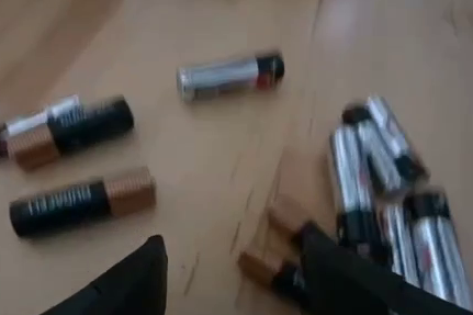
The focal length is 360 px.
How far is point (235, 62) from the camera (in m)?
0.16
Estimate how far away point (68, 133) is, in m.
0.14
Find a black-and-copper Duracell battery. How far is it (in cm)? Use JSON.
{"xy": [114, 195], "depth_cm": 12.1}
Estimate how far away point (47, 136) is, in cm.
13.5
